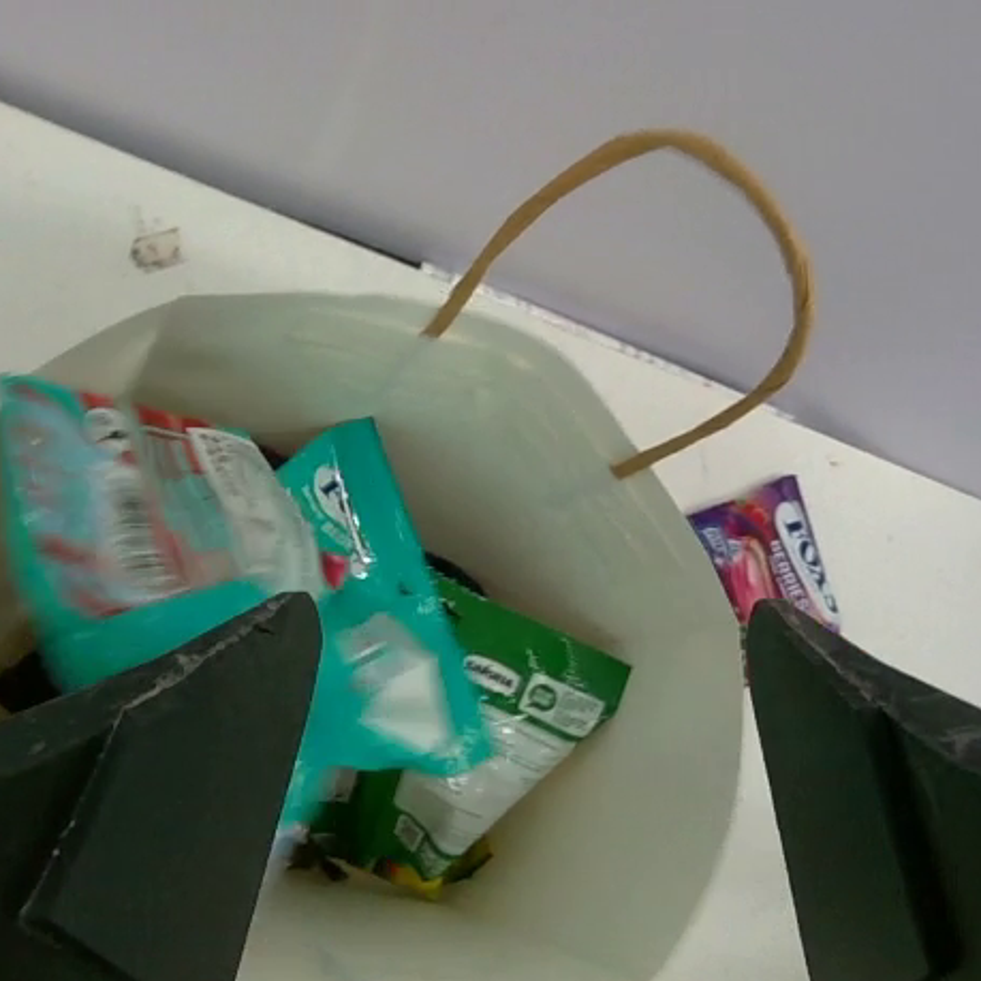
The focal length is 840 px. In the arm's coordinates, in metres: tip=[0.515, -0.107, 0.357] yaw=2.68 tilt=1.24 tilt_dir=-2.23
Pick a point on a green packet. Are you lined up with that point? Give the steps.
Green packet: pixel (411, 828)
Where the gripper would land, going straight down: (336, 681)
Gap right in the picture ≈ 0.049 m
Gap up in the picture ≈ -0.046 m
Picture right, in the arm's axes = (cos(yaw), sin(yaw)) = (cos(2.68), sin(2.68)) = (-0.895, 0.445)
Picture up, in the arm's axes = (-sin(yaw), cos(yaw)) = (-0.445, -0.895)
Move = gap right · picture right + gap up · picture up = 0.049 · (-0.895, 0.445) + (-0.046) · (-0.445, -0.895) = (-0.023, 0.063) m
Goal = tip + move = (0.515, -0.107) + (-0.023, 0.063) = (0.492, -0.044) m
Length of the move = √((-0.023)² + 0.063²) = 0.067 m
Lined up (within 0.02 m)? 0.067 ≥ 0.02, so no
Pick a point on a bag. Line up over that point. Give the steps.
Bag: pixel (524, 486)
Where the gripper would land, going straight down: (336, 681)
Gap right in the picture ≈ 0.060 m
Gap up in the picture ≈ 0.071 m
Picture right, in the arm's axes = (cos(yaw), sin(yaw)) = (cos(2.68), sin(2.68)) = (-0.895, 0.445)
Picture up, in the arm's axes = (-sin(yaw), cos(yaw)) = (-0.445, -0.895)
Move = gap right · picture right + gap up · picture up = 0.060 · (-0.895, 0.445) + 0.071 · (-0.445, -0.895) = (-0.085, -0.037) m
Goal = tip + move = (0.515, -0.107) + (-0.085, -0.037) = (0.430, -0.144) m
Length of the move = √((-0.085)² + (-0.037)²) = 0.093 m
Lined up to begin with (within 0.02 m)? 0.093 ≥ 0.02, so no
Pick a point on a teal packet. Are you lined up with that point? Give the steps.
Teal packet: pixel (154, 524)
Where the gripper would land, going straight down: (336, 681)
Gap right in the picture ≈ -0.059 m
Gap up in the picture ≈ 0.030 m
Picture right, in the arm's axes = (cos(yaw), sin(yaw)) = (cos(2.68), sin(2.68)) = (-0.895, 0.445)
Picture up, in the arm's axes = (-sin(yaw), cos(yaw)) = (-0.445, -0.895)
Move = gap right · picture right + gap up · picture up = -0.059 · (-0.895, 0.445) + 0.030 · (-0.445, -0.895) = (0.039, -0.053) m
Goal = tip + move = (0.515, -0.107) + (0.039, -0.053) = (0.554, -0.160) m
Length of the move = √(0.039² + (-0.053)²) = 0.066 m
Lined up (within 0.02 m)? 0.066 ≥ 0.02, so no
